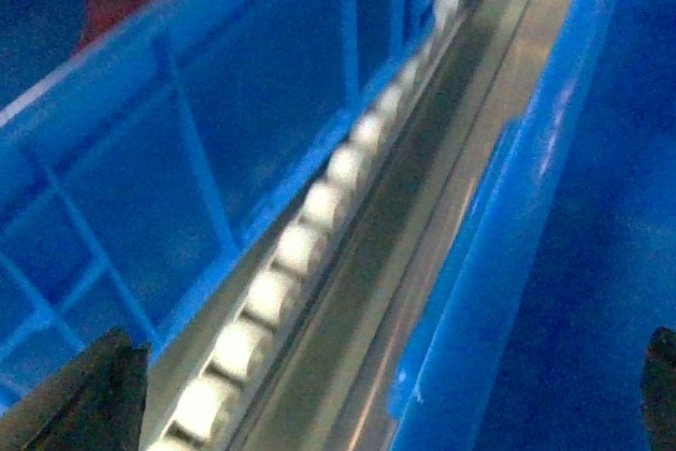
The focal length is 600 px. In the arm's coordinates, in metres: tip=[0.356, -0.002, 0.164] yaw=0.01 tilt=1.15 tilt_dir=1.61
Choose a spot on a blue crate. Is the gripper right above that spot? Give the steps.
Blue crate: at (637, 206)
Spot straight below the gripper: (392, 402)
Error right in the picture ~ 0.146 m
Error up in the picture ~ 0.155 m
Picture right, in the arm's axes = (cos(yaw), sin(yaw)) = (cos(0.01), sin(0.01)) = (1.000, 0.010)
Picture up, in the arm's axes = (-sin(yaw), cos(yaw)) = (-0.010, 1.000)
Move = error right * picture right + error up * picture up = 0.146 * (1.000, 0.010) + 0.155 * (-0.010, 1.000) = (0.144, 0.156) m
Target = tip + move = (0.356, -0.002) + (0.144, 0.156) = (0.500, 0.154) m
Distance to move = sqrt(0.144**2 + 0.156**2) = 0.212 m
Lined up (within 0.02 m)? 0.212 >= 0.02, so no
